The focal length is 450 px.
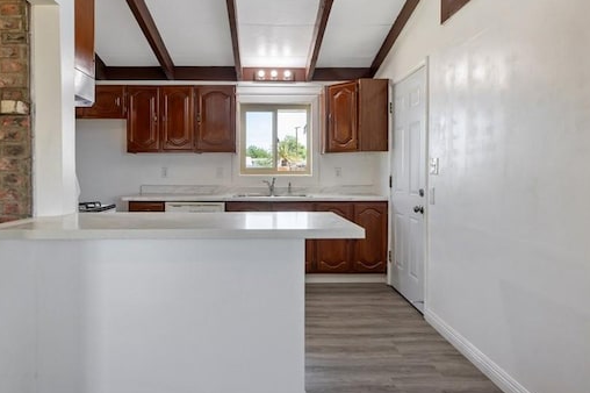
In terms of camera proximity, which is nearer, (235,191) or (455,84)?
(455,84)

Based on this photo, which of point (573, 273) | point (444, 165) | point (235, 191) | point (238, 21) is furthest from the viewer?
point (235, 191)

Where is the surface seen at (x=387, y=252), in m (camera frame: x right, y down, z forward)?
(0.93, 0.57, 4.62)

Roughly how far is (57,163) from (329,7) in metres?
2.51

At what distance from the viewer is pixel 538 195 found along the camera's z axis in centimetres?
214

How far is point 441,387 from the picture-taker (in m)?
2.46

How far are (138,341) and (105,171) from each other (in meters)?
3.46

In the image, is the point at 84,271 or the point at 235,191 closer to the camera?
the point at 84,271

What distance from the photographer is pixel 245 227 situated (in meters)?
1.83

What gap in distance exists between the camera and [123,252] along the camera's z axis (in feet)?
6.42

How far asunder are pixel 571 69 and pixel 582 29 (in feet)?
0.51

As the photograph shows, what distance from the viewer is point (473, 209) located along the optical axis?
2.77 metres

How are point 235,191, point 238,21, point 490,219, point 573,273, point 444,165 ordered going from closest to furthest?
point 573,273 → point 490,219 → point 444,165 → point 238,21 → point 235,191

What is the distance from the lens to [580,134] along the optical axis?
1.85 m

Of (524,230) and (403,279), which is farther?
(403,279)

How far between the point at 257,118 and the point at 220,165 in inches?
27.9

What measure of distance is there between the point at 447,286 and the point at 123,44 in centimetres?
371

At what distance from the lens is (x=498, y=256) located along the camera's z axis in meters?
2.50

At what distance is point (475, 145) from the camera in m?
2.72

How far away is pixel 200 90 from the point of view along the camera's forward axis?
4745 mm

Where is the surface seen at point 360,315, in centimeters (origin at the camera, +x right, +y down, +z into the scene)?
(52, 95, 363)

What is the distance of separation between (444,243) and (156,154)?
3.26m

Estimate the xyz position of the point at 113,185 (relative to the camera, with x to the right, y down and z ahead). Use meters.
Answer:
(-2.08, -0.13, 4.99)
